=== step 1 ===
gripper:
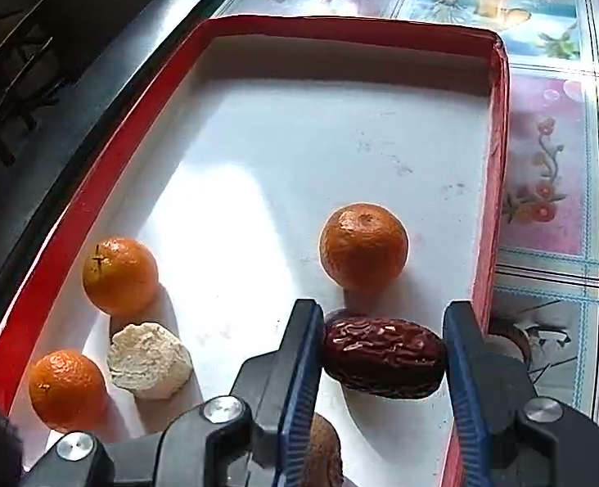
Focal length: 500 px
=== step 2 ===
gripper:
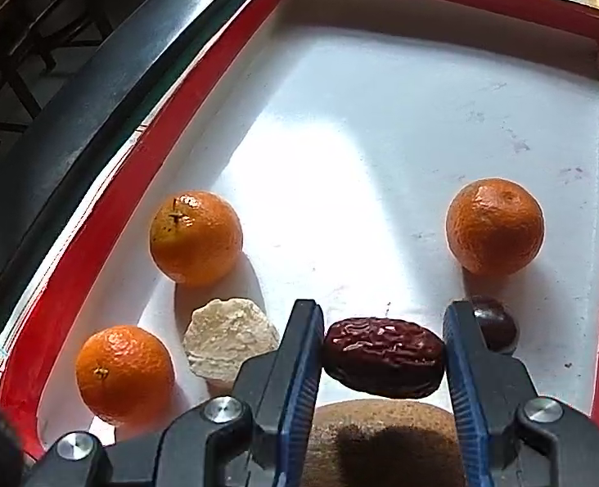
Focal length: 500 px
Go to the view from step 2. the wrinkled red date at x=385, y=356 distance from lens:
11.0 centimeters.
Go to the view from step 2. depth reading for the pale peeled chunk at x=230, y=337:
16.8 centimeters.
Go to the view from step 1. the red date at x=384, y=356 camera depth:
10.9 centimeters.
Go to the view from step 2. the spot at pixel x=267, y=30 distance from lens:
27.2 centimeters.
